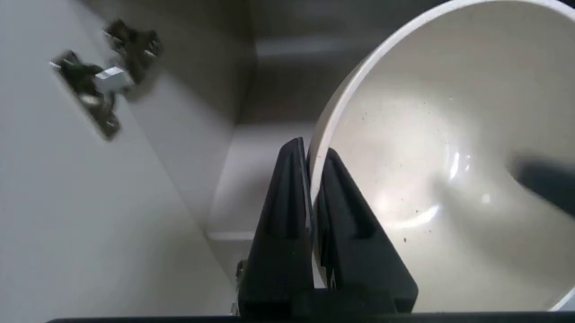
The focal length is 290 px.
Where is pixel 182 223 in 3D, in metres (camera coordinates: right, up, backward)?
(-0.112, -0.064, -0.318)

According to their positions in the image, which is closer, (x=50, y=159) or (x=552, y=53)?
(x=552, y=53)

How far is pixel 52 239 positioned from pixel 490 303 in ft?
0.784

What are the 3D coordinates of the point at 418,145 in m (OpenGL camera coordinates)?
(0.075, 0.011, -0.168)

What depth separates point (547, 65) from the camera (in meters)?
0.131

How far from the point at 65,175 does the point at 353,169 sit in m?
0.172

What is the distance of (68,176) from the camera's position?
0.180 metres

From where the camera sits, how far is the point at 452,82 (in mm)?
153

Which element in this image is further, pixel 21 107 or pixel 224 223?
pixel 224 223

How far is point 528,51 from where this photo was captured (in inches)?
5.10

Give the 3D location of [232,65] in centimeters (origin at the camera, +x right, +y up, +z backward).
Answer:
(-9.0, 16.5, -48.7)

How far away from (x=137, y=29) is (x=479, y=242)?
296mm

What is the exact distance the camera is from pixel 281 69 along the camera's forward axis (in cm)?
58.7

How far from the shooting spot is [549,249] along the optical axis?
14.4cm

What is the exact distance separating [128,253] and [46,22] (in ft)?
0.547

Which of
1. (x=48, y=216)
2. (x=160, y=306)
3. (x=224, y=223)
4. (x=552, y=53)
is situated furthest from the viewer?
(x=224, y=223)

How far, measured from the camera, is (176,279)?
304 millimetres

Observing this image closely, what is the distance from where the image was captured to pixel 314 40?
657 millimetres

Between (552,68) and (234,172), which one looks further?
(234,172)

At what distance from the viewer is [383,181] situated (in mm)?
168

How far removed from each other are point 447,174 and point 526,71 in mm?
64

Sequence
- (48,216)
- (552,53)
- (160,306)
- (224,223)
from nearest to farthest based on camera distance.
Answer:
(552,53) → (48,216) → (160,306) → (224,223)
